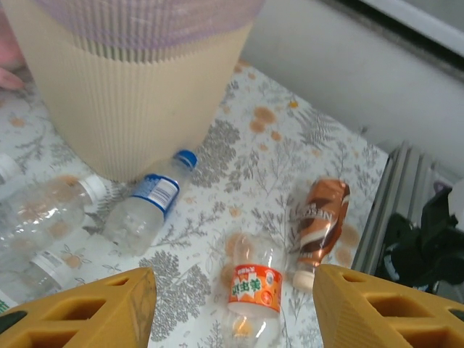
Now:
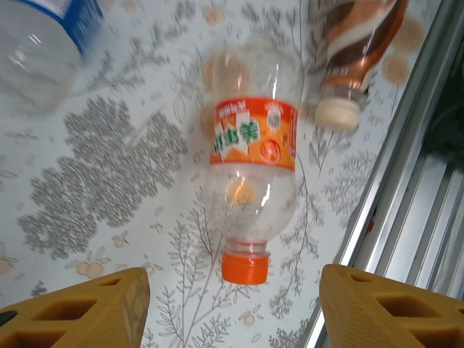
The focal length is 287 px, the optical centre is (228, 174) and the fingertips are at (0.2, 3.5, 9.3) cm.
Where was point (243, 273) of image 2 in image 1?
out of view
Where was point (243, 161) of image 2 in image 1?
[251, 302]
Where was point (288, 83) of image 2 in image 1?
[276, 257]
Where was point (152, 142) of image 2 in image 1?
[189, 284]
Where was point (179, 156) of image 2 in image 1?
[205, 296]
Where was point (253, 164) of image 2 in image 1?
[256, 304]
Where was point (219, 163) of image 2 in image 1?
[235, 302]
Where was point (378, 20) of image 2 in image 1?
[327, 230]
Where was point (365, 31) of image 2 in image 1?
[321, 235]
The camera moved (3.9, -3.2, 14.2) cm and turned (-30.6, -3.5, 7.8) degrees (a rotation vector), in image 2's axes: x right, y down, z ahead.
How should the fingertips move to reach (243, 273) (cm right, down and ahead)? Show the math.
In image 1: out of view, so can't triangulate
Estimated depth ≈ 17.4 cm
Right of the camera = (x - centre x) * depth / focal length = (243 - 228) * 17.4 / 287 = 0.9 cm
Down from the camera = (y - centre y) * depth / focal length = (273 - 174) * 17.4 / 287 = 6.0 cm
Offset = (right, down, depth) - fingertips = (0.9, 6.0, 17.4) - (0.2, 3.5, 9.3) = (0.7, 2.5, 8.1) cm
Between the fingers? no
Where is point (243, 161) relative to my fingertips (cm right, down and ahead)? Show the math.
In image 1: (251, 302)
Lens distortion: small
Corrected for the turn = (251, 302) rotated by (30.6, 3.5, -7.8) degrees = (272, 137)
Parallax in x = 272 - 243 = 29 px
Pixels from centre = 272 - 228 = 44 px
Depth = (focal length * move right - pixels from centre * move ahead) / parallax = (287 * 3.9 - 44 * 14.2) / 29 = (1119.3 - 624.8) / 29 = 494.5 / 29 = 17.1 cm
Right of the camera = (x - centre x) * depth / focal length = (243 - 228) * 17.1 / 287 = 0.9 cm
Down from the camera = (y - centre y) * depth / focal length = (161 - 174) * 17.1 / 287 = -0.8 cm
Offset = (right, down, depth) - fingertips = (0.9, -0.8, 17.1) - (0.2, 3.5, 9.3) = (0.7, -4.3, 7.8) cm
Between the fingers? no
